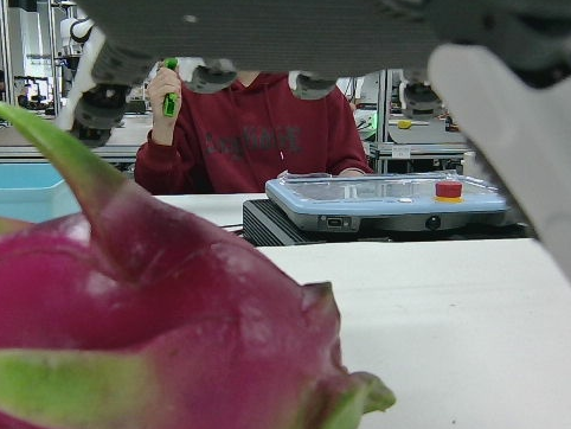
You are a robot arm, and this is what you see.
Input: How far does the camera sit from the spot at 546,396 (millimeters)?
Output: 260 mm, roughly.
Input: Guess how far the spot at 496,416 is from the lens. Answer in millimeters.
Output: Looks like 243 mm.
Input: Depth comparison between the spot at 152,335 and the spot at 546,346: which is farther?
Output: That would be the spot at 546,346.
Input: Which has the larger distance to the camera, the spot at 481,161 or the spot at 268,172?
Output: the spot at 268,172
